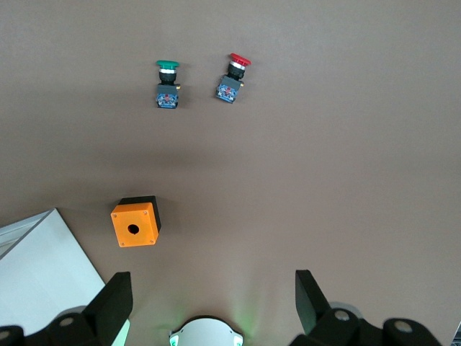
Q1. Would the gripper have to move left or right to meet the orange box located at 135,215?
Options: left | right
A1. left

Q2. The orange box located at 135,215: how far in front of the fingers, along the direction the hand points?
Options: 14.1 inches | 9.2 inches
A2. 14.1 inches

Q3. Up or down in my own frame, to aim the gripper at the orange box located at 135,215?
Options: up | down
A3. down

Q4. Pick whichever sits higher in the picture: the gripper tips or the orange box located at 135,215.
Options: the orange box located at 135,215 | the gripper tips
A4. the orange box located at 135,215

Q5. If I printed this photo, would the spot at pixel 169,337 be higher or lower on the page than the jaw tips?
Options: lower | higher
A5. lower

